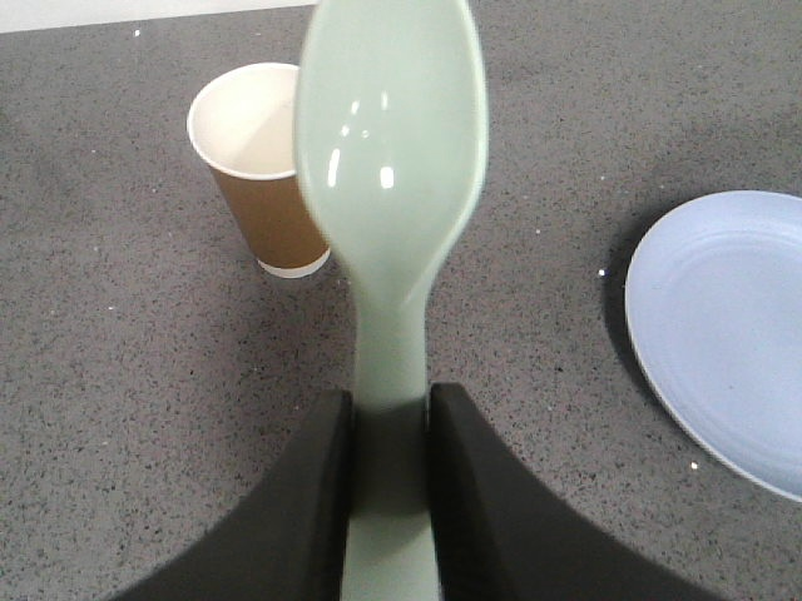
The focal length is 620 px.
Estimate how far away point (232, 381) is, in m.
0.395
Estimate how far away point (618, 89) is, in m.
0.541
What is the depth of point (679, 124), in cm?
52.3
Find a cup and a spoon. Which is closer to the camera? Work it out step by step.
Cup: pixel (241, 115), depth: about 38.4 cm
Spoon: pixel (391, 100), depth: about 12.7 cm
Comparison: 12.7 < 38.4
Closer to the camera: spoon
